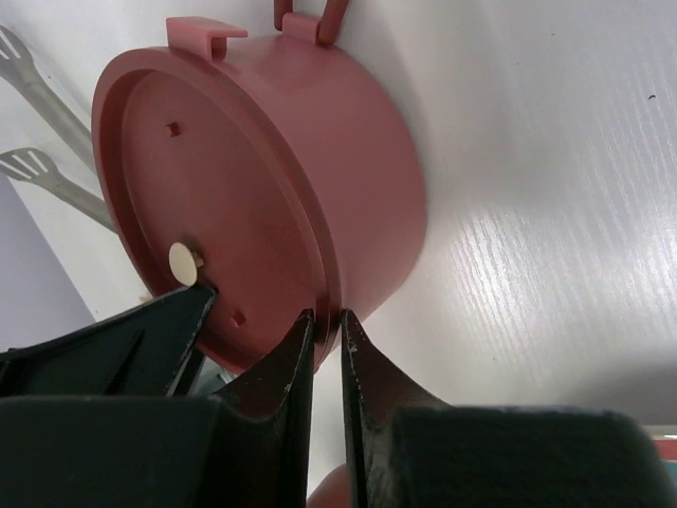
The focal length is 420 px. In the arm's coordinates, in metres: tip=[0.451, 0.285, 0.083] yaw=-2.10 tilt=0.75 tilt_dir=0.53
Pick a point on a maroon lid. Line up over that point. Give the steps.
Maroon lid: pixel (198, 171)
Going straight down, the gripper lands at: (400, 259)
Offset right in the image ≈ -0.062 m
Offset up in the image ≈ 0.039 m
Image right, in the arm's axes = (cos(yaw), sin(yaw)) = (cos(-2.10), sin(-2.10)) = (-0.505, -0.863)
Image up, in the arm's axes = (-sin(yaw), cos(yaw)) = (0.863, -0.505)
Move = offset right * image right + offset up * image up = -0.062 * (-0.505, -0.863) + 0.039 * (0.863, -0.505) = (0.065, 0.034) m
Goal = tip + move = (0.451, 0.285) + (0.065, 0.034) = (0.516, 0.319) m
Distance to move = sqrt(0.065^2 + 0.034^2) = 0.073 m
Lined up before the move (within 0.02 m)? 0.073 >= 0.02, so no
